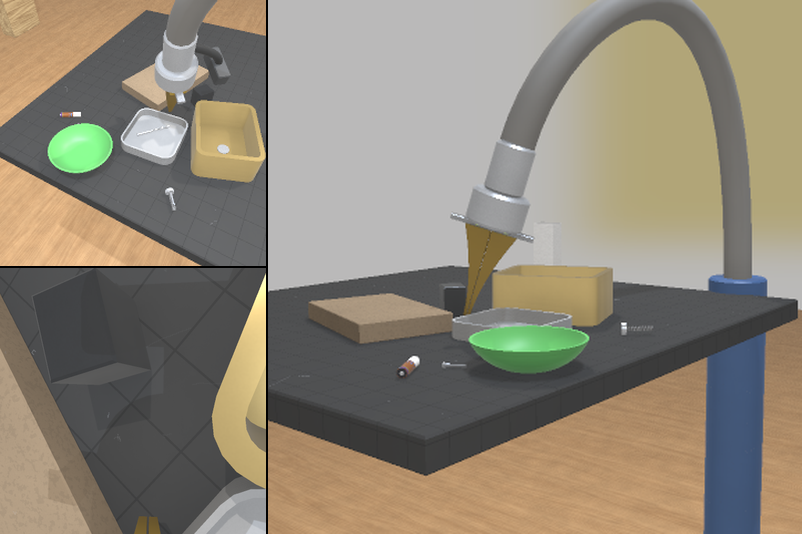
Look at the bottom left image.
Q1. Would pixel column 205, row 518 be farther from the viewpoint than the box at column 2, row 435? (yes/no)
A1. no

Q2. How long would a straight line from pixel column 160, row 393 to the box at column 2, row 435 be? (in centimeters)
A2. Roughly 8.1 centimeters in a straight line.

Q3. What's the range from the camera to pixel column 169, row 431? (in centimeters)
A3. The camera is 13.3 centimeters from pixel column 169, row 431.

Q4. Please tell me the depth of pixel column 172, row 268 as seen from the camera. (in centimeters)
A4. 13.0 centimeters, roughly.

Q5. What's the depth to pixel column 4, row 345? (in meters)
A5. Roughly 0.145 meters from the viewpoint.

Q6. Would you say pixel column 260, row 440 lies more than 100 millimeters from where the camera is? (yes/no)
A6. no

